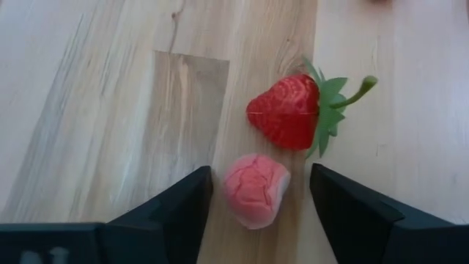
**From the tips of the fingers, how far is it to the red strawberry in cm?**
3.2

